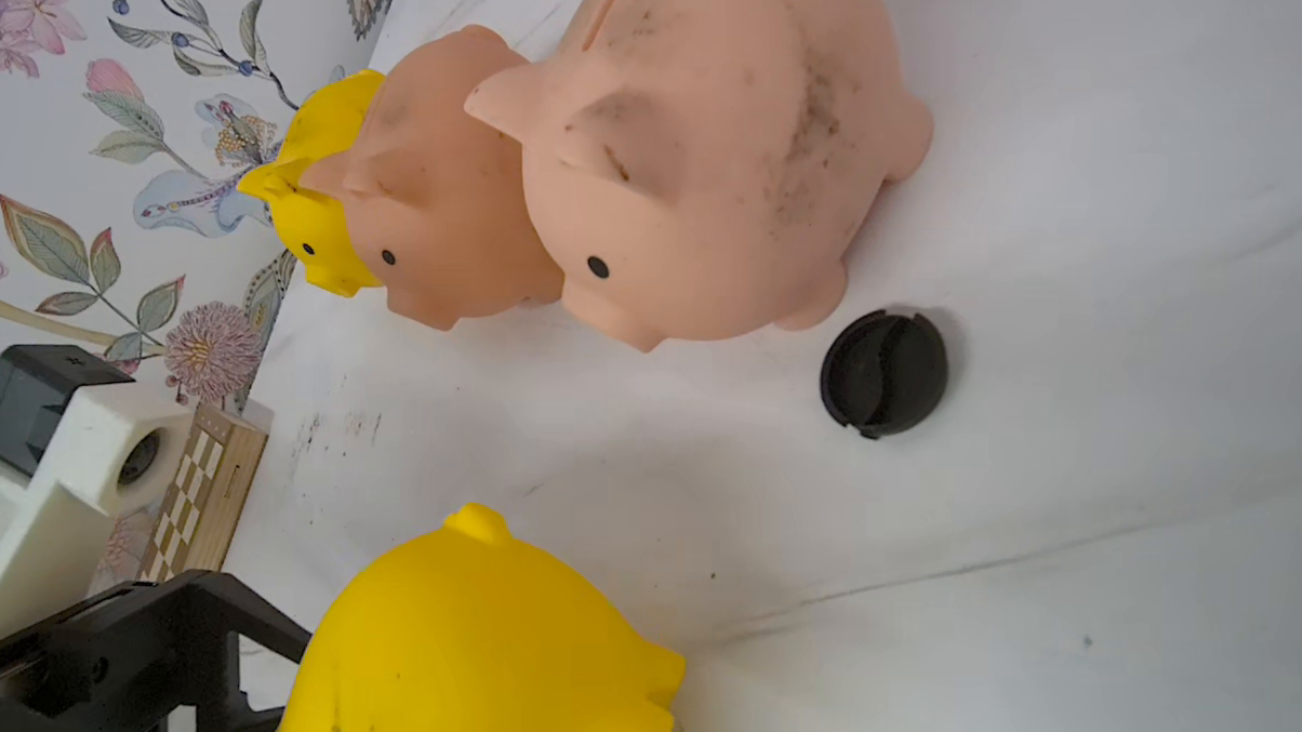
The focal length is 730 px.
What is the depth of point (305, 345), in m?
0.587
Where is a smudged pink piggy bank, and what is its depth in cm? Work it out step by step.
Pixel: (714, 123)
Edges: (536, 224), (896, 42)
Span in the image = sqrt((896 - 536)**2 + (224 - 42)**2) = 403 px
Physical span ~ 10.4 cm
Depth = focal length * physical span / span in the image = 730 * 10.4 / 403 = 18.8 cm
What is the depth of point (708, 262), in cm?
18.8
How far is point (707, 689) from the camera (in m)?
0.227
